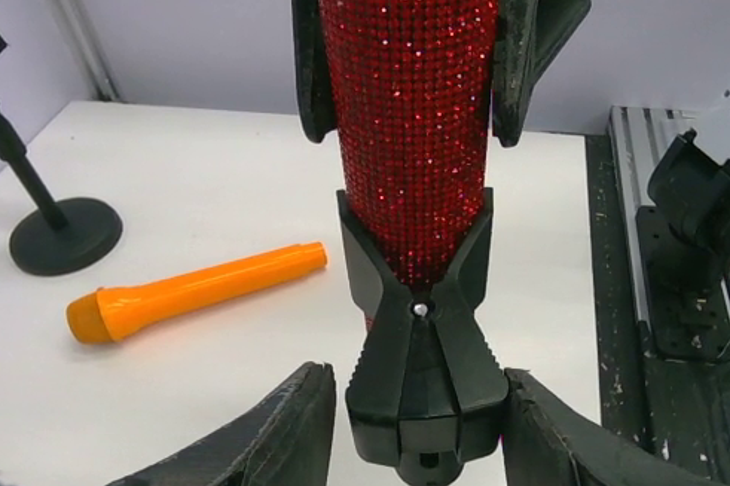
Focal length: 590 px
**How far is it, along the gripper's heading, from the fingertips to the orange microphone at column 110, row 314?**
234 millimeters

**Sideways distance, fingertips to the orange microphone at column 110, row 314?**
left: 268 millimeters

